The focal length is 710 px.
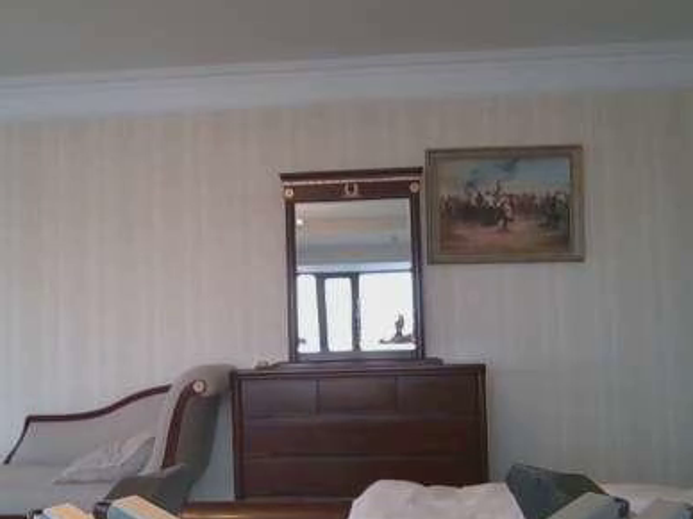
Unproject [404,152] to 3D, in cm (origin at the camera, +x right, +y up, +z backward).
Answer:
(28.7, 53.8, -366.5)

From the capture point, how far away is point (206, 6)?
3.028 m

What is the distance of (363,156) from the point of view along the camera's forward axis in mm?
3662

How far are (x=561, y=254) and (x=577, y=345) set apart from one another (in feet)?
1.517

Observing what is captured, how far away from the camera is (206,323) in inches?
139.68

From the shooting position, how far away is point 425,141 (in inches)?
144.59

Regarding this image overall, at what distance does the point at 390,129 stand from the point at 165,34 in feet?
3.886

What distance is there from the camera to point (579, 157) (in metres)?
3.666

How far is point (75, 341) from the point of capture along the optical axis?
3525mm

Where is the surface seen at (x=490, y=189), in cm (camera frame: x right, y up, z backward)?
(71.8, 34.5, -364.0)

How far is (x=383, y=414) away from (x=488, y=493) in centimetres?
154.9

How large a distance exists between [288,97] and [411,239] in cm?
97.2

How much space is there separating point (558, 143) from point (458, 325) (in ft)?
3.459

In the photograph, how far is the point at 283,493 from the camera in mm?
3027

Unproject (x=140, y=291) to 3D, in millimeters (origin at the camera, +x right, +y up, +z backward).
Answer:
(-1062, -167, -3564)

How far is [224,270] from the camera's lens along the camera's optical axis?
11.756ft

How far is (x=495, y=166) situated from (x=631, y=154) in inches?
27.00

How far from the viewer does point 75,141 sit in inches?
143.92
